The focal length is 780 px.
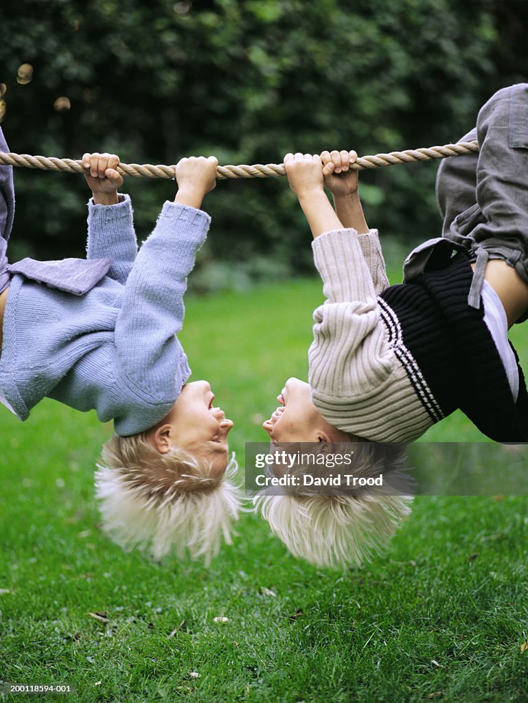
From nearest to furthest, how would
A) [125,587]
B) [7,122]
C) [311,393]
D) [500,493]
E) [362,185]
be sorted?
[311,393], [125,587], [500,493], [7,122], [362,185]

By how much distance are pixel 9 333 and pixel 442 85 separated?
14.1 metres

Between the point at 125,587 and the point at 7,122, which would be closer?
the point at 125,587

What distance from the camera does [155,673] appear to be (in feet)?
8.95

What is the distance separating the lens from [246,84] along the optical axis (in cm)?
1162

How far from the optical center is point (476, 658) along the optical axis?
8.57ft

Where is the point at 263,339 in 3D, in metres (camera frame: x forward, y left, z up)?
(8.31, 0.01, 0.13)

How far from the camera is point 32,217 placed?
9969mm

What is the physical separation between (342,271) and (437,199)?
0.81 metres

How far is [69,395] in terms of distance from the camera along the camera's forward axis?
242cm

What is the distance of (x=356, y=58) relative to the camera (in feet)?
43.0

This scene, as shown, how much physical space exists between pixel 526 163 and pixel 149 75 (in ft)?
30.1

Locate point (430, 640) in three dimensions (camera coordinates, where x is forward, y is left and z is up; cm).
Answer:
(274, -59, -102)

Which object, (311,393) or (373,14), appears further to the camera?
(373,14)

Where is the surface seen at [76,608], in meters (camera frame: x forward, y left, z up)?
(3.20, 0.77, -1.06)

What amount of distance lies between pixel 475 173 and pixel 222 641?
1.93 meters

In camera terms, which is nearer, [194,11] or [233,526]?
[233,526]

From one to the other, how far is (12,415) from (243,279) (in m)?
6.26

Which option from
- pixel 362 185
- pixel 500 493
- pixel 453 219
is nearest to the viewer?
pixel 453 219

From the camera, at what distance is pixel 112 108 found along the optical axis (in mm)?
10680

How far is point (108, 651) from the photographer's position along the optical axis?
2.86m

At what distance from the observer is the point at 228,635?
2.91 meters

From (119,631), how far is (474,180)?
7.04 feet
